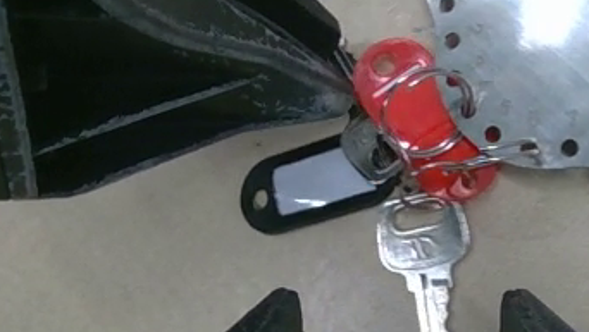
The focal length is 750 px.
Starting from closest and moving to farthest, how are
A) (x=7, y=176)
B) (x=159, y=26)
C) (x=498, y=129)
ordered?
(x=159, y=26)
(x=7, y=176)
(x=498, y=129)

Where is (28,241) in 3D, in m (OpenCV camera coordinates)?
(-0.085, 0.025, 0.258)

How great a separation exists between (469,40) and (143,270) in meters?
0.12

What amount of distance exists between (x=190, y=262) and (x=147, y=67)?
3.20 inches

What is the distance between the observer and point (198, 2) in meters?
0.14

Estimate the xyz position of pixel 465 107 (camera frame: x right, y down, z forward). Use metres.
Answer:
(0.042, -0.014, 0.182)

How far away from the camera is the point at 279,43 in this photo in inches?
6.42

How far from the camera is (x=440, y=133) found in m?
0.18

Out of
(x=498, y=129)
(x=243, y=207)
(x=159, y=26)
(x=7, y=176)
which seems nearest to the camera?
(x=159, y=26)

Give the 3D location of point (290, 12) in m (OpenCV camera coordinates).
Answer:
(0.000, -0.035, 0.180)

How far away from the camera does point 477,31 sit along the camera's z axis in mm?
186

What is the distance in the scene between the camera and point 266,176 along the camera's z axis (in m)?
0.21

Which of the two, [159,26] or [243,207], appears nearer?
[159,26]

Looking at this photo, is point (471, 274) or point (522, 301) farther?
point (471, 274)

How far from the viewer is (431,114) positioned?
0.18m

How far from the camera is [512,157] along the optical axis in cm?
17.5

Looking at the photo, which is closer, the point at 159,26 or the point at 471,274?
the point at 159,26

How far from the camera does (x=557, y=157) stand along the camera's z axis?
17.0 cm

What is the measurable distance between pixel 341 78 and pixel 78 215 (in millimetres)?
108

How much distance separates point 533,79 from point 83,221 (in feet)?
0.48

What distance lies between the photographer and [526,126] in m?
0.17

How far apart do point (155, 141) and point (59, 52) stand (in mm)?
36

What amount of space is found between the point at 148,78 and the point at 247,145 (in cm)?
6.2
